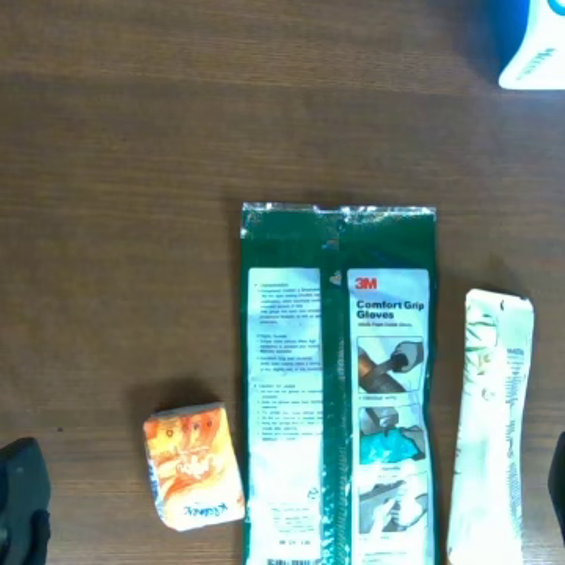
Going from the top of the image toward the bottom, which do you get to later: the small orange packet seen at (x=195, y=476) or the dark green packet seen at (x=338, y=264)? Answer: the small orange packet
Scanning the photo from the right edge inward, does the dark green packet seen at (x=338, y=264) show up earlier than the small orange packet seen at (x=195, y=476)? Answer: yes
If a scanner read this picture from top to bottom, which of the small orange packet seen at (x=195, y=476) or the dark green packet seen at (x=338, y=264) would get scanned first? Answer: the dark green packet
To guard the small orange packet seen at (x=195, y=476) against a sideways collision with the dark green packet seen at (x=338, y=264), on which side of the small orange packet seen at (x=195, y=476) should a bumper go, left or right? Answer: right
